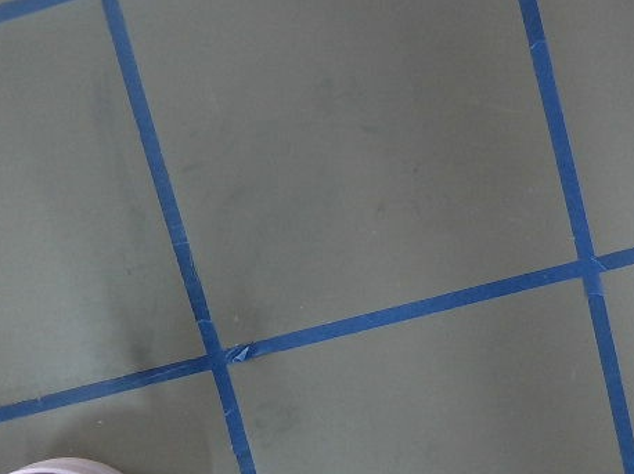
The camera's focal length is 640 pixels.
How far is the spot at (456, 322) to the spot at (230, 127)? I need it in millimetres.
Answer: 181
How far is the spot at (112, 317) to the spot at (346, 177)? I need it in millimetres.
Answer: 170
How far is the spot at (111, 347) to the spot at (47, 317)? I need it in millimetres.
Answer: 44
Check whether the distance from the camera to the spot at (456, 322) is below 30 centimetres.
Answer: no
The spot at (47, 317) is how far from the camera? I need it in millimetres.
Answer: 410
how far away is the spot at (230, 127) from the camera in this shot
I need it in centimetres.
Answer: 39.1
